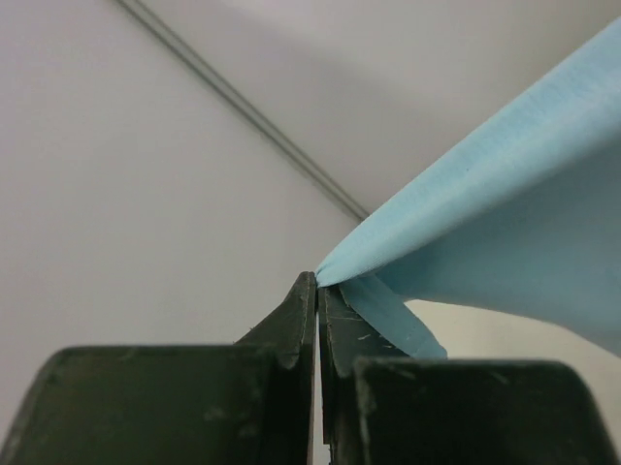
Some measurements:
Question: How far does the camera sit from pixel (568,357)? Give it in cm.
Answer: It's 51.5 cm away.

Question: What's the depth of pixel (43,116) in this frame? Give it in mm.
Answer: Somewhere near 404 mm.

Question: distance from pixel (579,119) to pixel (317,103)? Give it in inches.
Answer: Somewhere around 27.6 in.

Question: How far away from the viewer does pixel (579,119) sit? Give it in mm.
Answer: Depth: 98 mm.

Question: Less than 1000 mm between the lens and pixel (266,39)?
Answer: Yes

